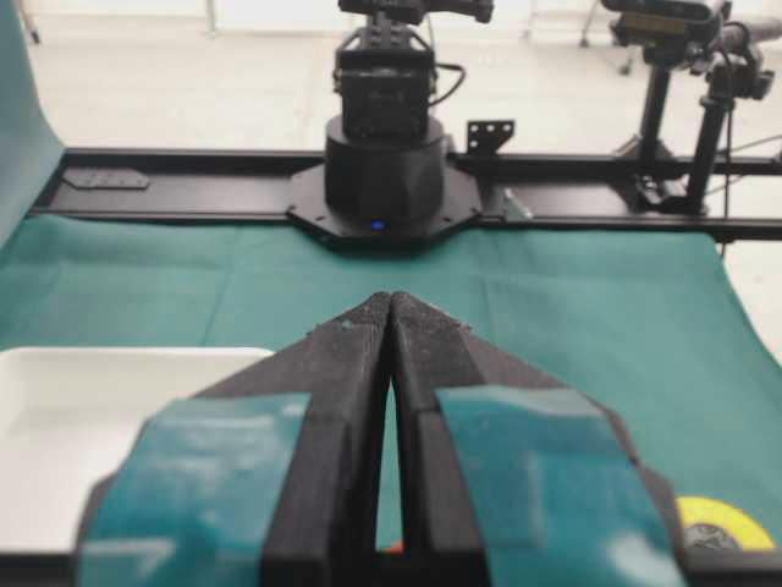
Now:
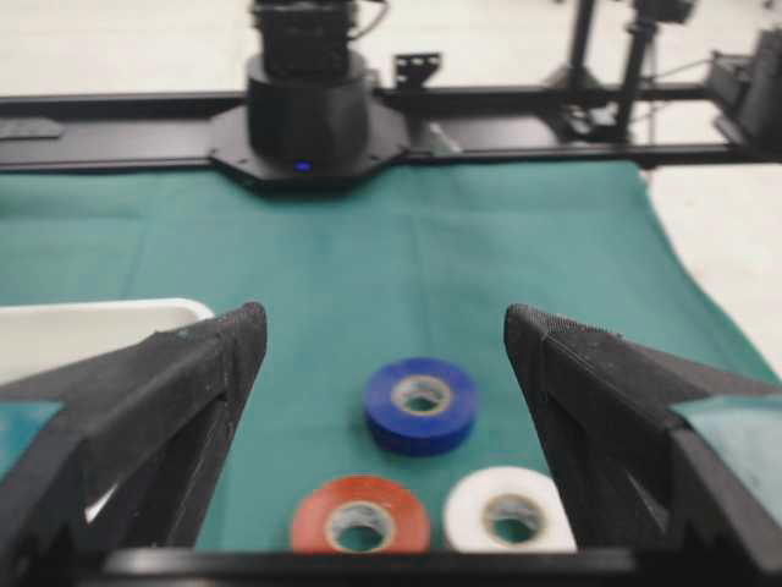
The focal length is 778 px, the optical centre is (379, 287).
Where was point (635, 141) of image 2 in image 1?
[708, 214]
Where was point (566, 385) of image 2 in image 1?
on the gripper
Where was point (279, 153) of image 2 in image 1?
[355, 212]
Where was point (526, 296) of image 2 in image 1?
[594, 364]
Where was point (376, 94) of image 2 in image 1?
[450, 158]
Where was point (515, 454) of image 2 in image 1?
hidden
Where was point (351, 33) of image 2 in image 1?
[430, 99]
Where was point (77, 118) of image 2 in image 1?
[163, 171]
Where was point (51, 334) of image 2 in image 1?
[133, 376]
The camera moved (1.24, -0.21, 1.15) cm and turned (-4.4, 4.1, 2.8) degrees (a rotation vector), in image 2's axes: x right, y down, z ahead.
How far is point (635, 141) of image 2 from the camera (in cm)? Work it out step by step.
Match in image 1: (708, 214)
Lens distortion: small
Corrected for the turn = (708, 214) rotated by (4.4, -4.1, -2.8) degrees = (642, 142)
Shift in x = 642 − 635 = 7 px, too small to triangulate
Depth by eye ≈ 87.8 cm
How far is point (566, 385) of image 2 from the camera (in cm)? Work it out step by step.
Match in image 1: it moves with the camera, so can't triangulate
Depth by eye ≈ 13.1 cm
